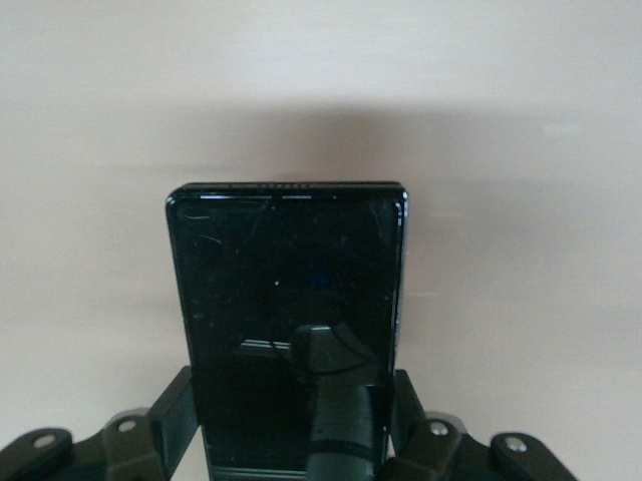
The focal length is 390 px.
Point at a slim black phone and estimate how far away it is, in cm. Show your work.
Position in the image: (288, 268)
Endpoints: (186, 331), (396, 331)
Span in the image = 396 - 186 = 210 px
Actual span ≈ 7.2 cm
Distance = focal length × actual span / span in the image = 390 × 7.2 / 210 = 13.4 cm
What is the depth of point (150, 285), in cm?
21.0
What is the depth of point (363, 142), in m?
0.175
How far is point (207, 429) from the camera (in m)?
0.143
